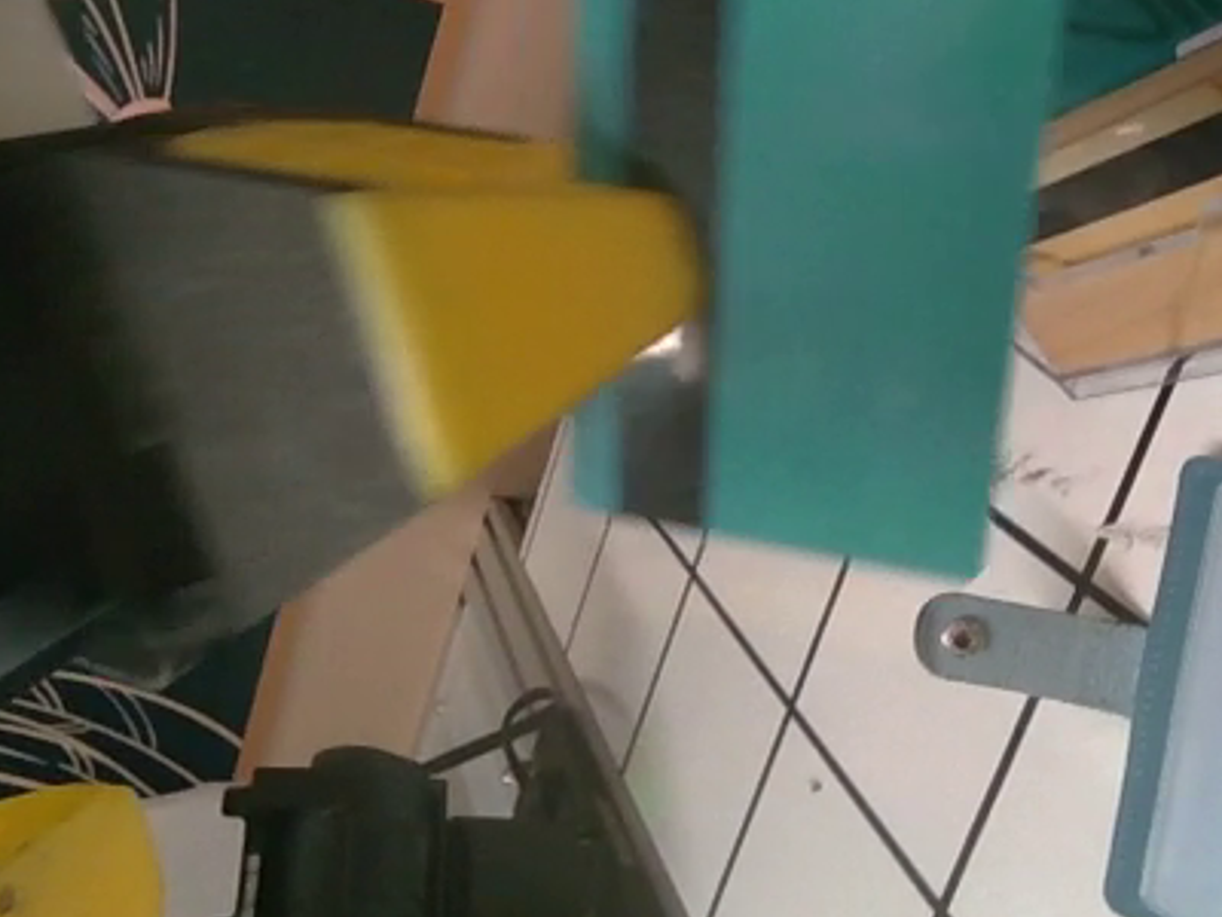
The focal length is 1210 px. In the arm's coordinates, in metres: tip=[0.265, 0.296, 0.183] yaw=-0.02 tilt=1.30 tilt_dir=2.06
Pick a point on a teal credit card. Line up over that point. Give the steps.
Teal credit card: pixel (817, 169)
Going straight down, the gripper lands: right of the image
Offset right in the image: about 0.002 m
Offset up in the image: about 0.072 m
Image right, in the arm's axes = (cos(yaw), sin(yaw)) = (cos(-0.02), sin(-0.02)) = (1.000, -0.020)
Image up, in the arm's axes = (-sin(yaw), cos(yaw)) = (0.020, 1.000)
Move = offset right * image right + offset up * image up = 0.002 * (1.000, -0.020) + 0.072 * (0.020, 1.000) = (0.003, 0.072) m
Goal = tip + move = (0.265, 0.296) + (0.003, 0.072) = (0.268, 0.368) m
Length of the move = sqrt(0.003^2 + 0.072^2) = 0.072 m
Already lined up (within 0.02 m)? 0.072 >= 0.02, so no
